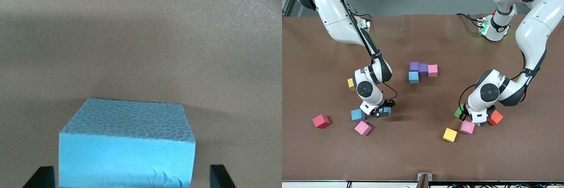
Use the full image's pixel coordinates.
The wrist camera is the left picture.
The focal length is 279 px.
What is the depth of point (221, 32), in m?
0.168
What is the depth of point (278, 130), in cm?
17.9
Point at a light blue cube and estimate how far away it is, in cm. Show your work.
Pixel: (127, 184)
Edges: (58, 170), (192, 170)
Size in pixels = 192 − 58 = 134 px
Real size ≈ 5.8 cm
Depth = focal length × real size ÷ size in pixels = 279 × 5.8 ÷ 134 = 12.1 cm
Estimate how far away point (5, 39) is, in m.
0.169
